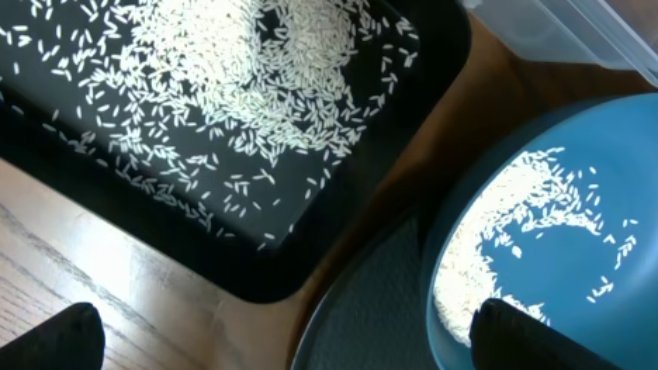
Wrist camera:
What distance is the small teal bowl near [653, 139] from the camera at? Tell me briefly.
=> Roughly 26.2 cm from the viewpoint.
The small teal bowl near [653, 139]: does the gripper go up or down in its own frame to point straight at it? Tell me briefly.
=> Go down.
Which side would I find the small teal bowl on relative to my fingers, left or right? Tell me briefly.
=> My answer: right.
